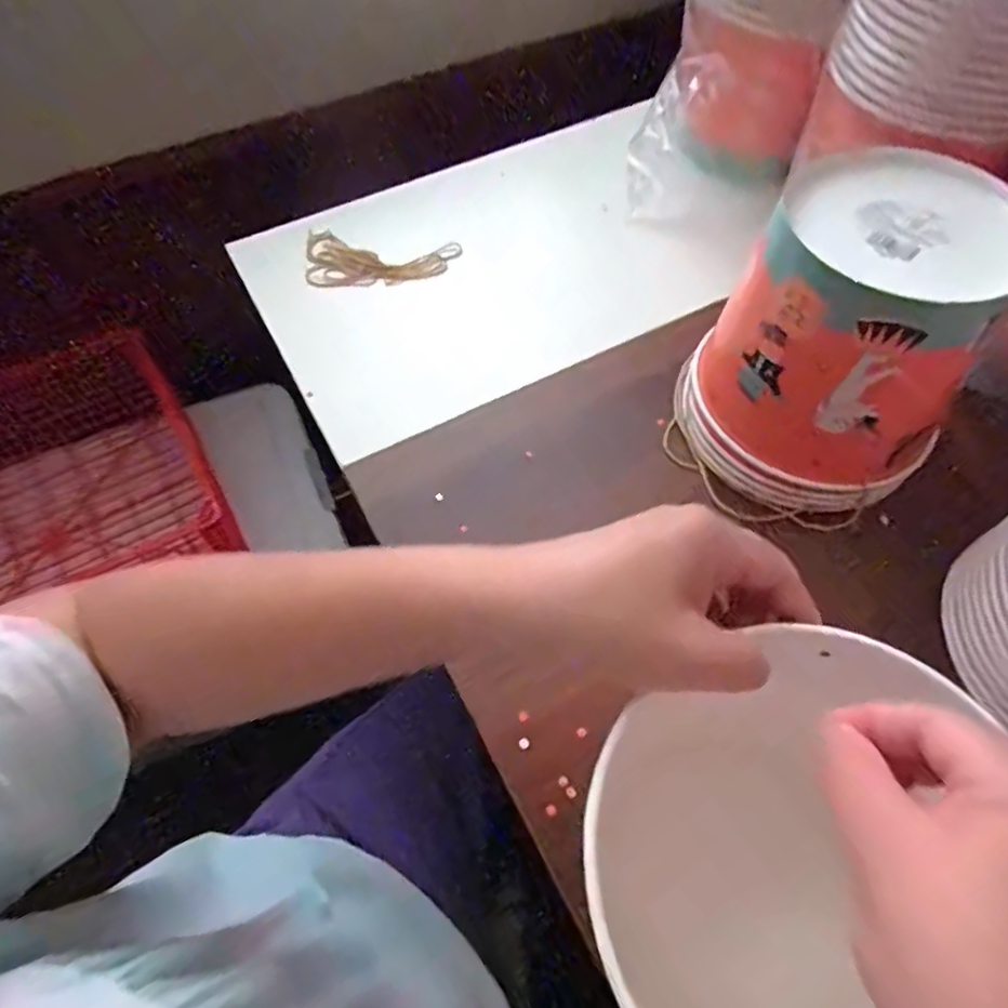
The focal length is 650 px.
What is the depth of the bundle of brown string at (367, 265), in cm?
55.0
